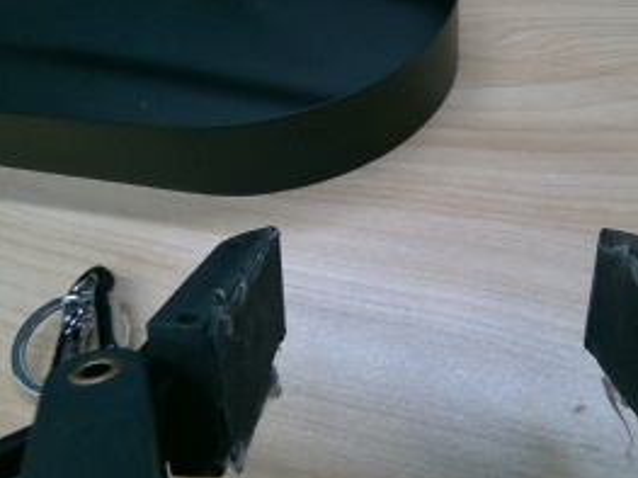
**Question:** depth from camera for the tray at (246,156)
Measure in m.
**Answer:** ~0.169 m

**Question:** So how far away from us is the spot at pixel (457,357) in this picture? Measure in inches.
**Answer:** ~5.1 in

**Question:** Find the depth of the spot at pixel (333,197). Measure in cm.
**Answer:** ~17.4 cm

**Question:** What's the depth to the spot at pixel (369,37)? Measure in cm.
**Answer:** ~22.7 cm

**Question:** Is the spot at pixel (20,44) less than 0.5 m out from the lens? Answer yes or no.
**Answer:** yes

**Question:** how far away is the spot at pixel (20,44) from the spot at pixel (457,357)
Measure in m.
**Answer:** ~0.262 m

